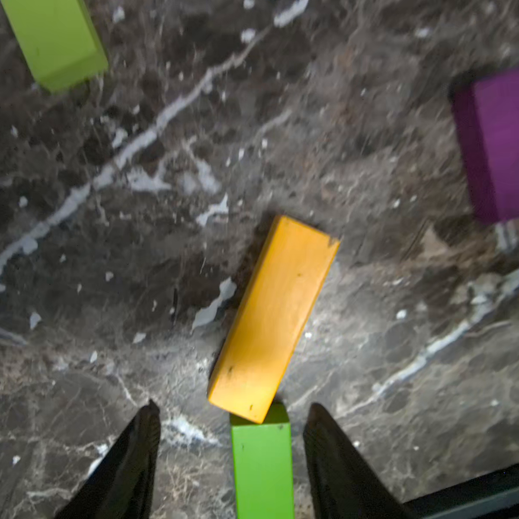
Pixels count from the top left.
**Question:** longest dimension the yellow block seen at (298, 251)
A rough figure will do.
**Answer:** Approx. 4 in.

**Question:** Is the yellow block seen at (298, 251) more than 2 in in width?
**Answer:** No.

